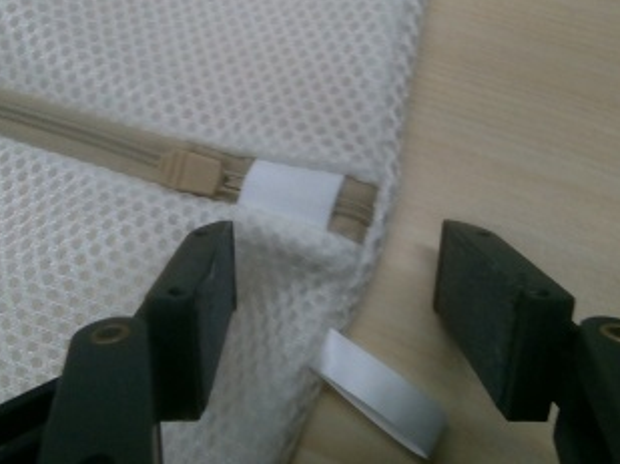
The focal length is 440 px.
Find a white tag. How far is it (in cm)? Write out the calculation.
Location: (378, 390)
Opposite edges: (322, 350), (437, 437)
Size in the image = √((437 - 322)² + (437 - 350)²) = 144 px
Physical size ≈ 3.1 cm
Distance = focal length · physical size / size in the image = 440 · 3.1 / 144 = 9.5 cm
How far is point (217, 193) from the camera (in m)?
0.110
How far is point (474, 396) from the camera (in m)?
0.111
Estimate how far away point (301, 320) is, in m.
0.097
